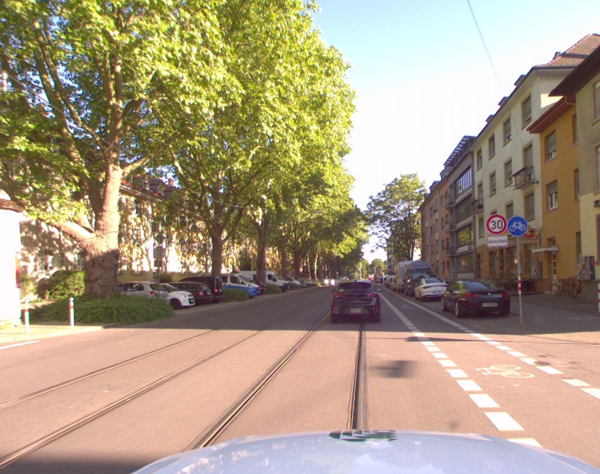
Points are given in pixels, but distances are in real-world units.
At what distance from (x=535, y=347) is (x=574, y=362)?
5.34ft

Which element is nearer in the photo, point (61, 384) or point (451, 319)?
point (61, 384)

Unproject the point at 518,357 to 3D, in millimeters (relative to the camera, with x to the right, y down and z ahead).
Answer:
(4048, 2178, 6915)

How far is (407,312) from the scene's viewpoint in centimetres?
1683

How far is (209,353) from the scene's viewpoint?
885 cm

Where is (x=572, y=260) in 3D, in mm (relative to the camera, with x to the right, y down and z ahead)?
(14019, 1113, 19220)

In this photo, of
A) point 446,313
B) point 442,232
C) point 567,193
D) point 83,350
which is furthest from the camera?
point 442,232

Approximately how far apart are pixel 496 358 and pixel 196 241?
54.2m

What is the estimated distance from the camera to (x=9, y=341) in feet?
38.2

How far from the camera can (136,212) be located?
44.8 meters

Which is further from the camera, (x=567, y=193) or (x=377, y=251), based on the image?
(x=377, y=251)

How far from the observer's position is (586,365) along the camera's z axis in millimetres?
6154

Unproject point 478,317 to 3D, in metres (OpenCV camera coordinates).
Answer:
(6.43, 2.83, 13.68)

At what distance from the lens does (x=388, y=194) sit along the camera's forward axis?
70418mm

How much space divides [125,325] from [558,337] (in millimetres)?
13792

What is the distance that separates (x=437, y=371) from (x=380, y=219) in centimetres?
7239

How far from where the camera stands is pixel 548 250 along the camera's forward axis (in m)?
21.8

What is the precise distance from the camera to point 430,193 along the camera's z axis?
59.0m

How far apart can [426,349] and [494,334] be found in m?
3.41

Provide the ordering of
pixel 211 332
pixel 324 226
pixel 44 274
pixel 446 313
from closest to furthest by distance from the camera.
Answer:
pixel 211 332, pixel 446 313, pixel 44 274, pixel 324 226

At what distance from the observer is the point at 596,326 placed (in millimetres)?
9688

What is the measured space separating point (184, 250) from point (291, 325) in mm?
43675

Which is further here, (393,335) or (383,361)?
(393,335)
